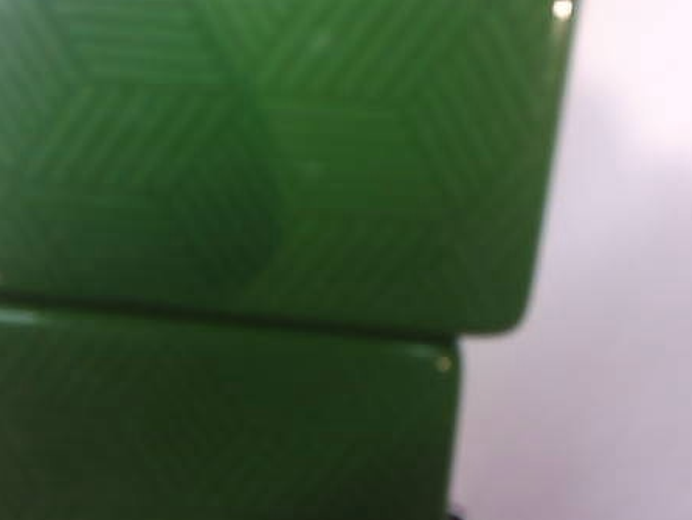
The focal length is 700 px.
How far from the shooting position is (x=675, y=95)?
0.289ft

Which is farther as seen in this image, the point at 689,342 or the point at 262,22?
the point at 689,342

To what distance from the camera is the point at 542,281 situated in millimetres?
95

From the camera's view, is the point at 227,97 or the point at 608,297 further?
the point at 608,297

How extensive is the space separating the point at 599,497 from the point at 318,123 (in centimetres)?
8.0

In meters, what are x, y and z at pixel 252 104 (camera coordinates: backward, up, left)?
(-0.046, 0.010, 0.006)

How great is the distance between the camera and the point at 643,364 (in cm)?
9.7

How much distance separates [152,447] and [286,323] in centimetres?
1.4

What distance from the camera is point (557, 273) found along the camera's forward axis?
0.094m

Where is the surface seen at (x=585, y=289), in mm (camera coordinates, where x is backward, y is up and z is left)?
(-95, -4, -32)

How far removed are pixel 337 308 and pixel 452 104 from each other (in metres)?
0.016

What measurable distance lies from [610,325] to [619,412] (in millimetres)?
13

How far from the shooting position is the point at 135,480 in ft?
0.177

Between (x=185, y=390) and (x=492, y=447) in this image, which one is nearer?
(x=185, y=390)

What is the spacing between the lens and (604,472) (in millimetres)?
101

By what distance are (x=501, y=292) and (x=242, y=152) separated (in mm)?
20

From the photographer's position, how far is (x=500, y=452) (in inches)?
3.99

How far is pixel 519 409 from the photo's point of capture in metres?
0.100

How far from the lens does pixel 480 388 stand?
0.099 metres

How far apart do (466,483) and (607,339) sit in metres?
0.029

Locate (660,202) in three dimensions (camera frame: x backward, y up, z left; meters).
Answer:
(-0.092, 0.007, -0.040)
